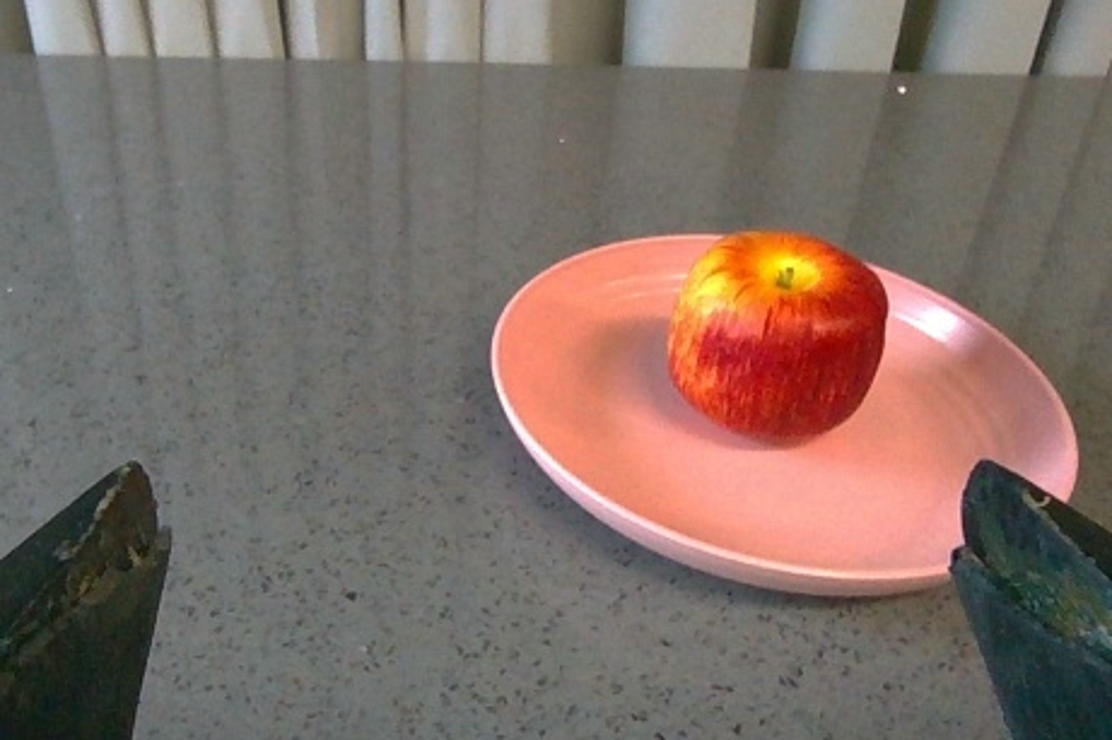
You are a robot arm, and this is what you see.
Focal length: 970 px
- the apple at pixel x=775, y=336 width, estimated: 0.07 m
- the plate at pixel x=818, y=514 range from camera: 0.31 m
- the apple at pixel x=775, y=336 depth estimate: 0.30 m
